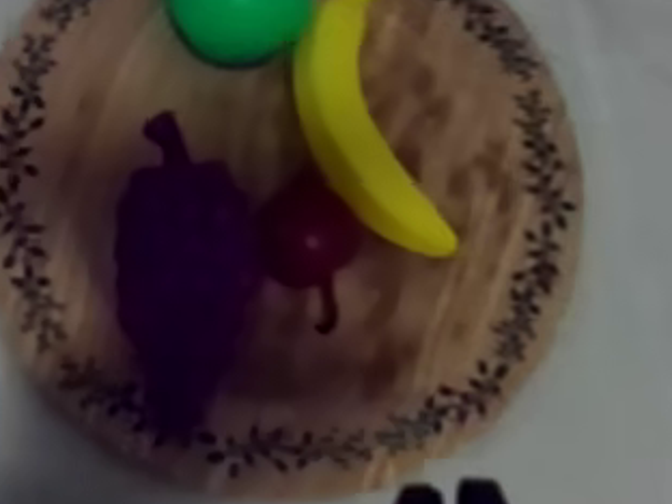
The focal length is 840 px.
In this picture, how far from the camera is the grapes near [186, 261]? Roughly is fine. Roughly 339mm from the viewpoint.
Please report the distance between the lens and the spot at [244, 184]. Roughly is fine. It's 395mm away.
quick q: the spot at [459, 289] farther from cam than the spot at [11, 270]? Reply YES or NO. YES.
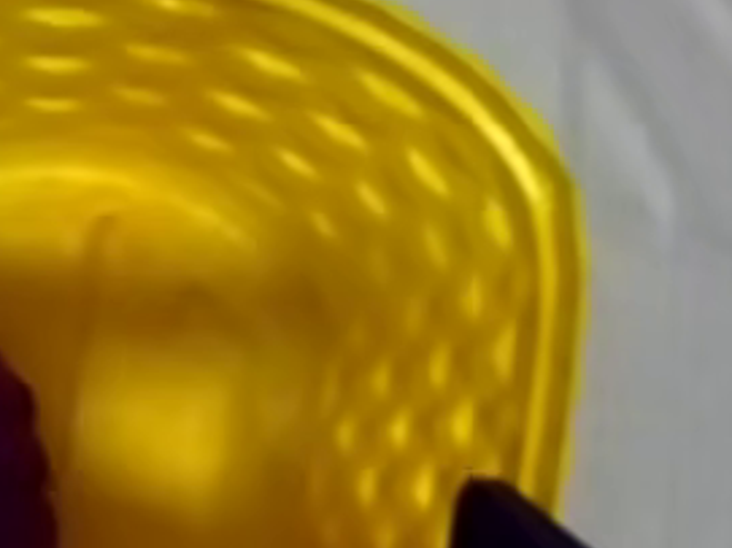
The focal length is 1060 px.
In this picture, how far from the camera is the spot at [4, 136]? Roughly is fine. Roughly 255mm from the viewpoint.
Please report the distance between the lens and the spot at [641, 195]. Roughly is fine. It's 363mm away.
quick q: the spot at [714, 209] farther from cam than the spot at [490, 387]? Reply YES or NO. YES.
